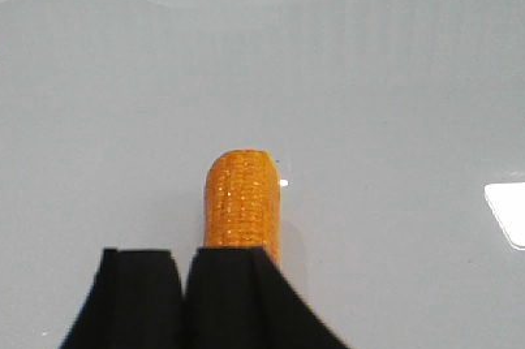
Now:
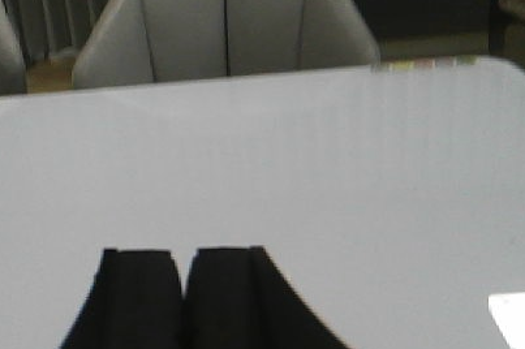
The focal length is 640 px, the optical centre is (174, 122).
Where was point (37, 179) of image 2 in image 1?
[37, 66]
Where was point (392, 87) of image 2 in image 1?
out of view
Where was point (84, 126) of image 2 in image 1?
[84, 14]
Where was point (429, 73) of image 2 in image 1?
out of view
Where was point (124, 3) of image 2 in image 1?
out of view
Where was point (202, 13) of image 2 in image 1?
out of view
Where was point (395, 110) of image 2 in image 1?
out of view
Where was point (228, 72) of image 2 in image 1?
out of view
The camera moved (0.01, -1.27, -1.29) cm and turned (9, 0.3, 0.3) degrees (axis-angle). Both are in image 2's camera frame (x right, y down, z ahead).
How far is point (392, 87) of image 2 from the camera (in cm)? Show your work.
Match in image 1: out of view, so can't triangulate
Depth by eye ≈ 80.6 cm
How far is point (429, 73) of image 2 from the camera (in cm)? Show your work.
Match in image 1: out of view, so can't triangulate
Depth by eye ≈ 84.4 cm
